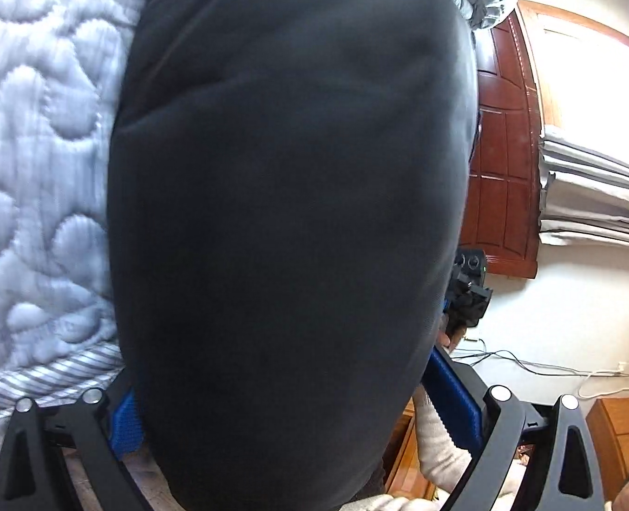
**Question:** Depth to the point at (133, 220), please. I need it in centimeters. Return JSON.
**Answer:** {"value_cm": 6.0}

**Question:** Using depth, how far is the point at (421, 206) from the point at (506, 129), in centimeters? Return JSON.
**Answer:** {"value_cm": 148.9}

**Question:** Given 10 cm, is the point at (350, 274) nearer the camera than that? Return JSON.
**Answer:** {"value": true}

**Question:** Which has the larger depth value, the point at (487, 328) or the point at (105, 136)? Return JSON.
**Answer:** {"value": "point at (487, 328)"}

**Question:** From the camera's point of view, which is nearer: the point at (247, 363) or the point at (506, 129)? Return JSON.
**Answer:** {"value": "point at (247, 363)"}

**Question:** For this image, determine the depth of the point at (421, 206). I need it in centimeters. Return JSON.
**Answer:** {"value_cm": 6.4}

